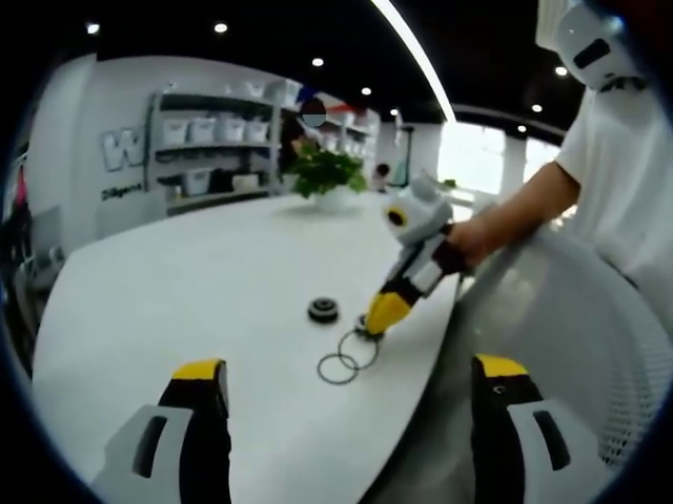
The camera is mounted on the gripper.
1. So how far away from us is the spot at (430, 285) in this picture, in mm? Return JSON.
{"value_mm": 219}
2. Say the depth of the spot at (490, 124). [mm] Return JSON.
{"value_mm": 3714}
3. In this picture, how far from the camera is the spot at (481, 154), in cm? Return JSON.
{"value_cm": 406.8}
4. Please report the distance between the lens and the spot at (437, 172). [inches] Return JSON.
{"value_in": 187.2}
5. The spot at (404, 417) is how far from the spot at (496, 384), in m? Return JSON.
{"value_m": 0.142}
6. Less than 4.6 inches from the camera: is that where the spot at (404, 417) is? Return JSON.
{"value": false}
